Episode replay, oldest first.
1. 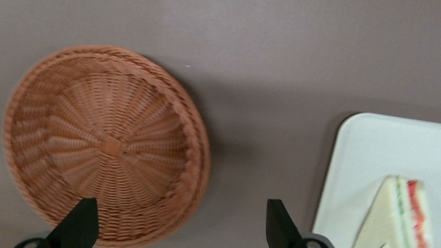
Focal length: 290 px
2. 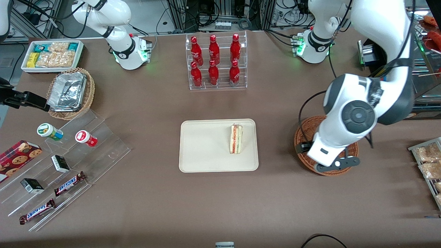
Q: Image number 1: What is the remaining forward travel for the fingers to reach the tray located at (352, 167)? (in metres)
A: 0.238 meters
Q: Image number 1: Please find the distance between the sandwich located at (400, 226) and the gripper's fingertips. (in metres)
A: 0.368 meters
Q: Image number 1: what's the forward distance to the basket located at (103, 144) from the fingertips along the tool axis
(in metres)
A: 0.265 meters
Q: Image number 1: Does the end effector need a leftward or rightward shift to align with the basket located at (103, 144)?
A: left
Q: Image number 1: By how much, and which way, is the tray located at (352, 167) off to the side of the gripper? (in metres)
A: 0.224 meters to the right
